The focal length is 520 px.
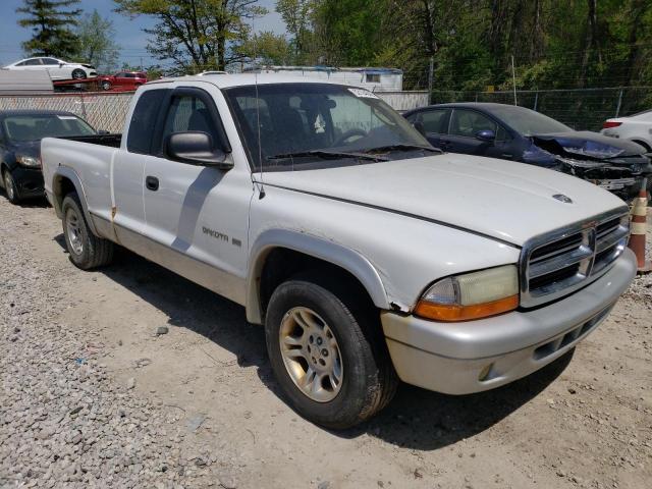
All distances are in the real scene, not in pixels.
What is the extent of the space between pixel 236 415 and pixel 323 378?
601 mm

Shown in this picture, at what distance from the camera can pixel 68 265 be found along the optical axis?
5.98 meters

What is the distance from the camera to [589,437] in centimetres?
283

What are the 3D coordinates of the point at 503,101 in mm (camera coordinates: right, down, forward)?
(6228, -5014, 18312)

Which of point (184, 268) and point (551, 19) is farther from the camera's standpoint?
point (551, 19)

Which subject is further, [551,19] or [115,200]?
[551,19]

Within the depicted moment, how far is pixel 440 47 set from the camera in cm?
3117

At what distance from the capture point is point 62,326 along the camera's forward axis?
4340 millimetres

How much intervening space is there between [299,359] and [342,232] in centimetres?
94

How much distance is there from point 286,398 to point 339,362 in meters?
0.66

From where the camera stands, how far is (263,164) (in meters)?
3.24

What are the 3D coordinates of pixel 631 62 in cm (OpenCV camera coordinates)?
(1151, -686, 1972)

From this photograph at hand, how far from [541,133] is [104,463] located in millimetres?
7286

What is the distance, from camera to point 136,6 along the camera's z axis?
1103 inches

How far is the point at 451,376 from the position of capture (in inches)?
91.8

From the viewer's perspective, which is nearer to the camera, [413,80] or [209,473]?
[209,473]

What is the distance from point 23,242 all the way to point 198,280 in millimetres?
4484

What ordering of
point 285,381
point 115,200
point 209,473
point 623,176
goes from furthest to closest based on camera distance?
point 623,176, point 115,200, point 285,381, point 209,473

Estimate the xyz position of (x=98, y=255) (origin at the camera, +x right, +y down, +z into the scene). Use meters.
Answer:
(-2.41, 0.11, 5.53)

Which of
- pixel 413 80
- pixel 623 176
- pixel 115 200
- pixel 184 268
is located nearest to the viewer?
pixel 184 268

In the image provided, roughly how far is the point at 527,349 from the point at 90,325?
11.5 feet

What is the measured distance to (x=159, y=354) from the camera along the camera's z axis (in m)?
3.88

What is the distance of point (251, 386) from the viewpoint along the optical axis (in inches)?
134
